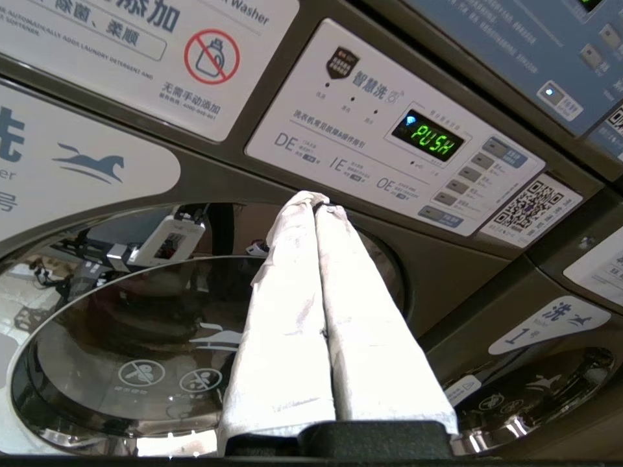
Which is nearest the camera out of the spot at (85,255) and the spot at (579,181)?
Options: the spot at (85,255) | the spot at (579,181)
the spot at (85,255)

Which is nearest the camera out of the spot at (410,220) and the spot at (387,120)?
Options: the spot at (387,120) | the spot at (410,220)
the spot at (387,120)

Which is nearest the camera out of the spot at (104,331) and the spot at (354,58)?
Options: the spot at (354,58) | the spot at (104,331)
the spot at (354,58)

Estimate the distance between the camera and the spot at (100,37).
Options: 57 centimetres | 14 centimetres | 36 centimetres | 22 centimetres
22 centimetres

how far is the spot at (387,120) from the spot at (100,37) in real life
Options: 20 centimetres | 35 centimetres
20 centimetres

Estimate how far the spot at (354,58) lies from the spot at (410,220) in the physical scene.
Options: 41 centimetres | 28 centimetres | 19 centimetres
19 centimetres

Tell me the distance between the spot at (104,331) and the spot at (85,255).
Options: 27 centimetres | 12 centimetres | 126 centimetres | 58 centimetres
12 centimetres

